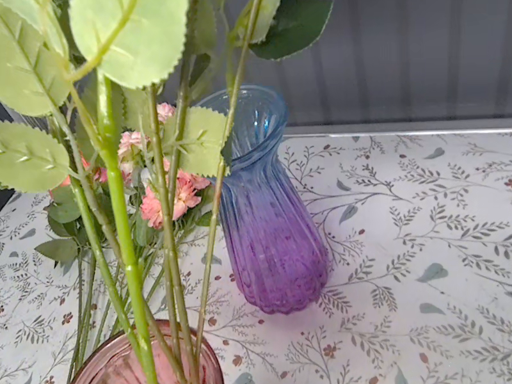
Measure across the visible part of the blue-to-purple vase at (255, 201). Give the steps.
Physical span ≈ 7.2 cm
Edges: (220, 212), (295, 190)
Span in pixels = √((295 - 220)² + (212 - 190)²) = 78 px
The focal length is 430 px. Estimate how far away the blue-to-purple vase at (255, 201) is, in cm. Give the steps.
Distance = focal length · physical span / span in pixels = 430 · 7.2 / 78 = 39.7 cm
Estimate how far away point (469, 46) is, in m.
0.521
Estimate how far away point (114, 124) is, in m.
0.169
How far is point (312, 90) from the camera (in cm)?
64.7
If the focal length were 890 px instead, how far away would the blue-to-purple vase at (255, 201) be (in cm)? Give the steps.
Distance = focal length · physical span / span in pixels = 890 · 7.2 / 78 = 82.2 cm
